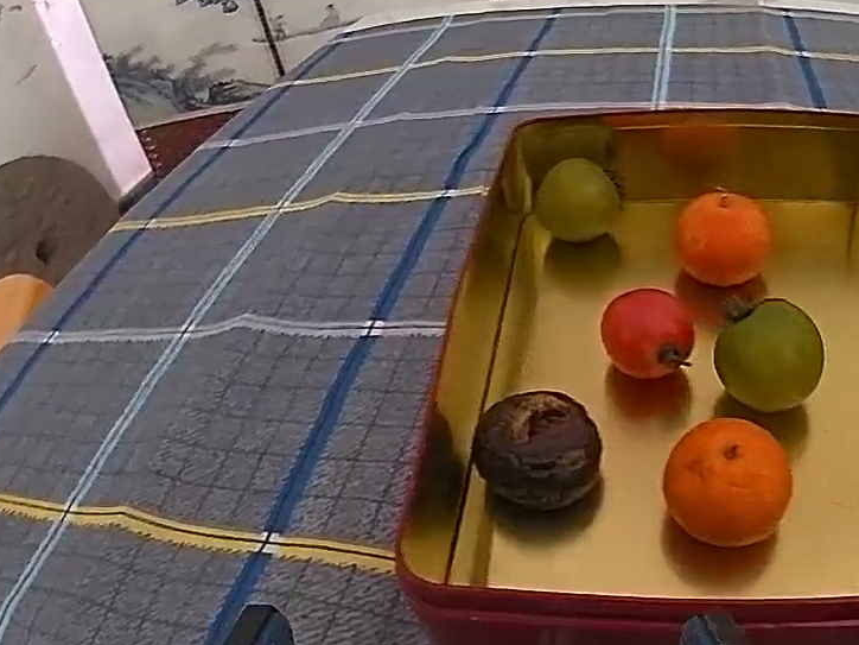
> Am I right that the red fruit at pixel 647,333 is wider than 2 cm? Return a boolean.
True
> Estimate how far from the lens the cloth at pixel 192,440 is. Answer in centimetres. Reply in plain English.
The cloth at pixel 192,440 lies at roughly 28.0 cm from the camera.
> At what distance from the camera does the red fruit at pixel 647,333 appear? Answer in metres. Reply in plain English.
The camera is separated from the red fruit at pixel 647,333 by 0.236 m.
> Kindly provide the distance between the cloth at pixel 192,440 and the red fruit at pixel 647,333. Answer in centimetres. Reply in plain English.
The cloth at pixel 192,440 and the red fruit at pixel 647,333 sit about 18.1 cm from each other.
